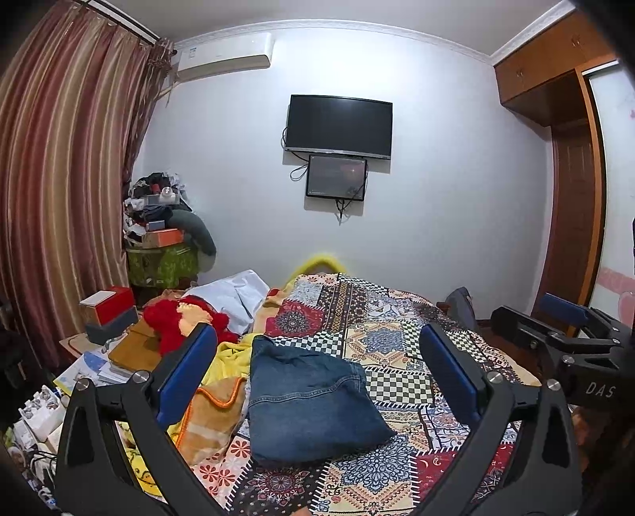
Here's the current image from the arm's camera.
(1) Locate the red plush toy with one point. Don't guess: give "n/a" if it isn't shown.
Solution: 175,322
(2) The spot at pixel 264,330 and the patchwork bedspread located at 401,349: which one is nearer to the camera? Don't guess: give "n/a" if it isn't shown.
Solution: It's the patchwork bedspread located at 401,349.
